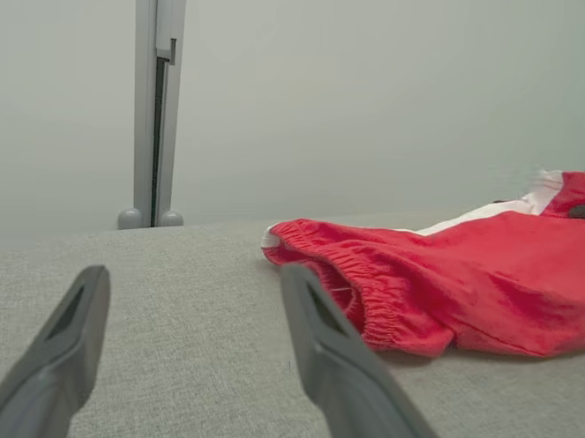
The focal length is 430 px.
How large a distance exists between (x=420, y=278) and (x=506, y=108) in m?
0.807

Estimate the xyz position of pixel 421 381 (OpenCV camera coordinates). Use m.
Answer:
(0.071, 0.092, 0.254)

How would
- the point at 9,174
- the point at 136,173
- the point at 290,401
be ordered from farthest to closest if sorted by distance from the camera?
the point at 136,173 > the point at 9,174 > the point at 290,401

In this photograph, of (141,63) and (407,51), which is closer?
(141,63)

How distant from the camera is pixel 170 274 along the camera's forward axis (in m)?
0.312

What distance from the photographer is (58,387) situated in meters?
0.064

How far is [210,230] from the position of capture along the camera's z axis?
401 mm

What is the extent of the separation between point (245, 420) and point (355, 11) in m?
0.670

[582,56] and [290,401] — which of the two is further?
[582,56]

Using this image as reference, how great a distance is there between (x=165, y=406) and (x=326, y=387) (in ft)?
0.487

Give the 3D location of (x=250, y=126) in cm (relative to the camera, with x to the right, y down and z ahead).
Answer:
(-7.0, -15.0, 71.6)

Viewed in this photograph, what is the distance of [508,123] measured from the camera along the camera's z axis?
38.76 inches

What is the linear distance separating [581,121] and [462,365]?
1.013 m

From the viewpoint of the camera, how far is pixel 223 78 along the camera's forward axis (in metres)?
0.661

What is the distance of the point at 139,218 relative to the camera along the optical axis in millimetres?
710

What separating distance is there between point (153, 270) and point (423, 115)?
69.1 cm

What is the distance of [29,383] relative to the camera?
6.0cm

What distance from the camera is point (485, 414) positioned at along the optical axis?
9.49 inches

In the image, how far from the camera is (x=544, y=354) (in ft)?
0.966

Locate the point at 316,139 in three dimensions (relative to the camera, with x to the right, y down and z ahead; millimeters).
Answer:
(39, -137, 786)

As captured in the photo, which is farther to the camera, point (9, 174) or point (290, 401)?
point (9, 174)

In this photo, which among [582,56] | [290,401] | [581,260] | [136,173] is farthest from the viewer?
[582,56]

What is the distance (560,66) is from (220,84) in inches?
28.10
